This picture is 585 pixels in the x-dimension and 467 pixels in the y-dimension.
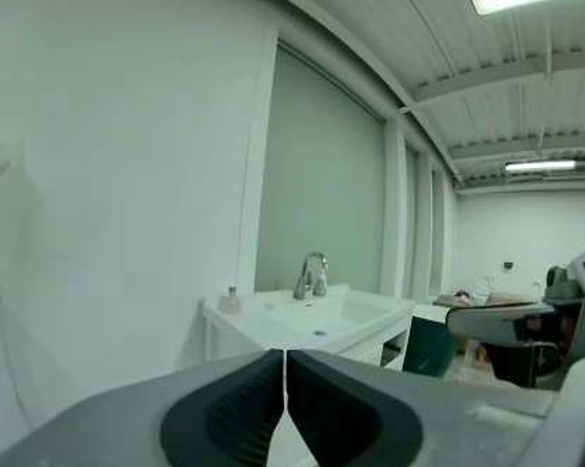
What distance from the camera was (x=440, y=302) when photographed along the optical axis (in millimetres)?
2286

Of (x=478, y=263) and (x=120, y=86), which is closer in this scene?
(x=120, y=86)

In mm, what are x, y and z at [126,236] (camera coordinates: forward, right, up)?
(655, -603, -2)

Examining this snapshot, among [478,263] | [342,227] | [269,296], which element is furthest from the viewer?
[478,263]

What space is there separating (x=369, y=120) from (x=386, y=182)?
680mm

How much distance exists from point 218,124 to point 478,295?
5443mm

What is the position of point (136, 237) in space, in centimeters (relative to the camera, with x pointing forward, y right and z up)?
(67.8, -57.5, -0.9)

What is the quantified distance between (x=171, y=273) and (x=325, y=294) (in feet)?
2.752

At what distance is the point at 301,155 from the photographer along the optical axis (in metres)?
1.394

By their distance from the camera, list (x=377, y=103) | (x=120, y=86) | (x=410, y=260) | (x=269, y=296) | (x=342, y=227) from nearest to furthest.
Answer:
(x=120, y=86) → (x=269, y=296) → (x=342, y=227) → (x=377, y=103) → (x=410, y=260)

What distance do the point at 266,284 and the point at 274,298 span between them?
174 millimetres

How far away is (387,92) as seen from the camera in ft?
6.632

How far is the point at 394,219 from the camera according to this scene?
2105 millimetres

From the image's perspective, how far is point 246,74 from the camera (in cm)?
96.2

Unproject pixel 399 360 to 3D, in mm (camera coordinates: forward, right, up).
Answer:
(1042, 625, -726)

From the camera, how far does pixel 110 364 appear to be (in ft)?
1.896

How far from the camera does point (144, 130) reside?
0.687 m

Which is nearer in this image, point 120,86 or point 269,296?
point 120,86

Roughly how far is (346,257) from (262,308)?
0.981 m

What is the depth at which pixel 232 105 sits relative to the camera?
0.920 m

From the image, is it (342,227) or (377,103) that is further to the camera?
(377,103)

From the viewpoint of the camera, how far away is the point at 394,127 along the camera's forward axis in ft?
7.181

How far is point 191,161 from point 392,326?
1.150m
